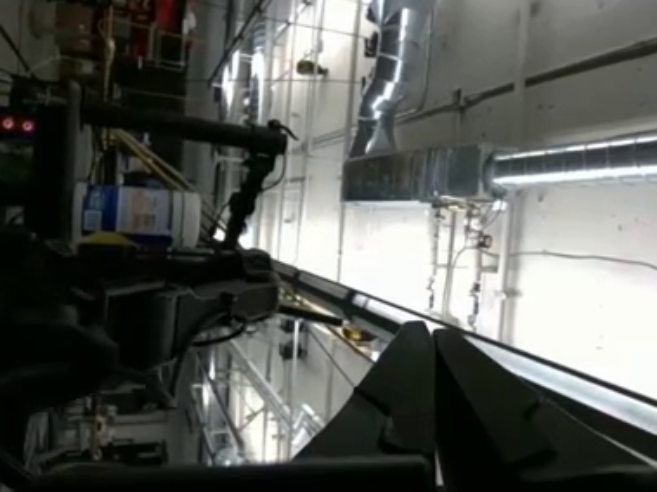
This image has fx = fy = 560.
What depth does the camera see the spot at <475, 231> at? 325.2 cm
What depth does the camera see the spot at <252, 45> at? 576.6 cm
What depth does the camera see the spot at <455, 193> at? 303.3 cm
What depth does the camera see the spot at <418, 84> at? 404.1 cm
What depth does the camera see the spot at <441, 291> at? 346.1 cm
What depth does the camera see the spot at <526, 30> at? 310.1 cm
